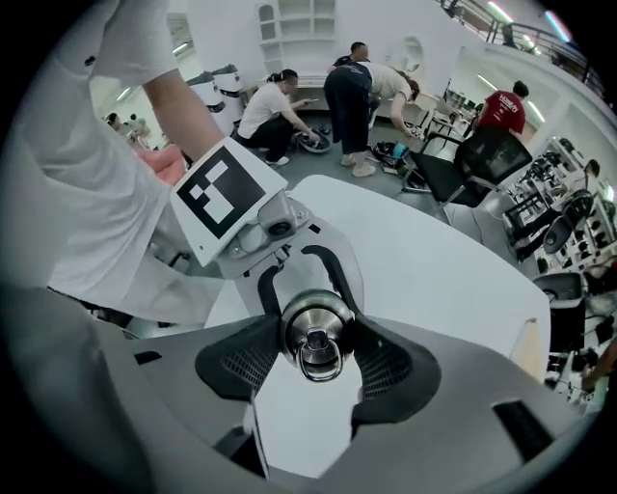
Prompt: Let me know the depth of the surface at x=281, y=285.
Response: The camera is 22.1 centimetres from the surface at x=281, y=285.

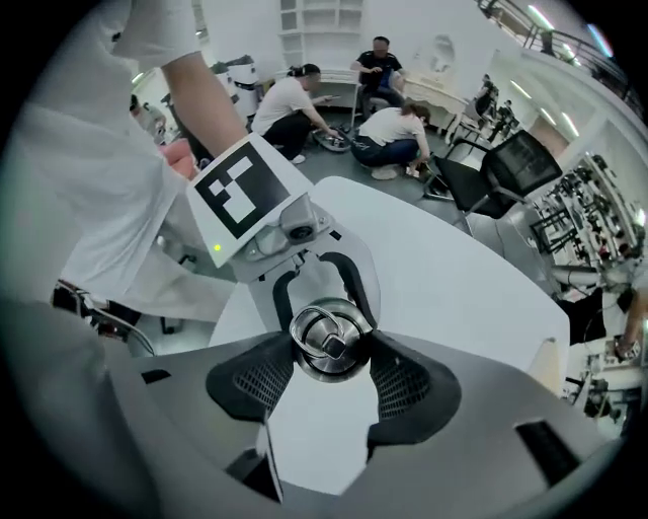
Prompt: Let me know the depth of the surface at x=311, y=283.
Response: The camera is 23.1 centimetres from the surface at x=311, y=283.

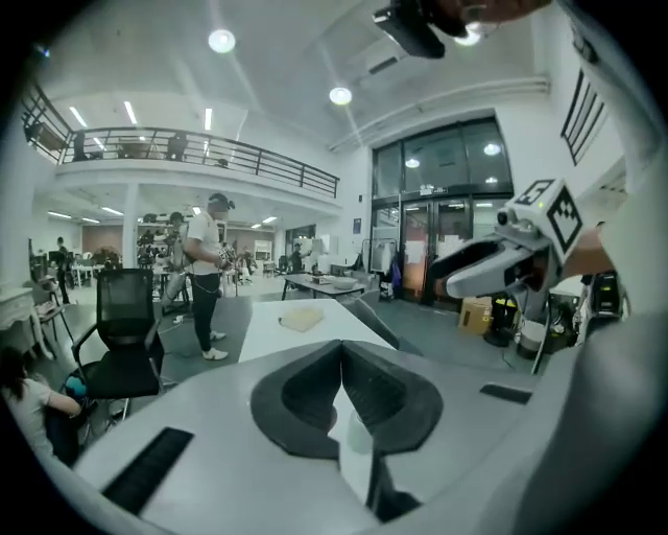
Prompt: Let me know the depth of the surface at x=313, y=278.
Response: The camera is 191.7 centimetres from the surface at x=313, y=278.

